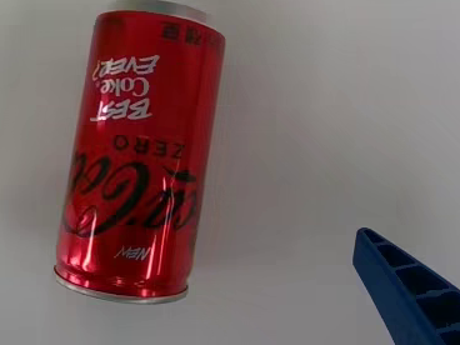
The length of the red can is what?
9.7 cm.

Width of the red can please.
4.9 cm.

